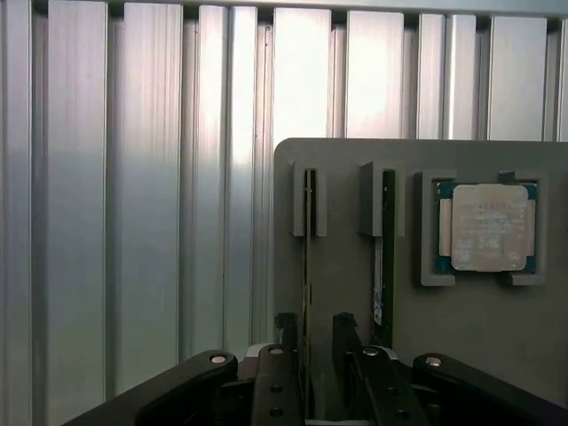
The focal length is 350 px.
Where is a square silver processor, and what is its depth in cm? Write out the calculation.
Pixel: (490, 213)
Edges: (490, 185), (490, 271)
Size in the image = 271 - 185 = 86 px
Physical size ≈ 4.3 cm
Distance from the camera = focal length × physical size / size in the image = 350 × 4.3 / 86 = 17.5 cm
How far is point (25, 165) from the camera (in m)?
0.186
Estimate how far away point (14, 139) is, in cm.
18.5
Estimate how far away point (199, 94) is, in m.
0.188
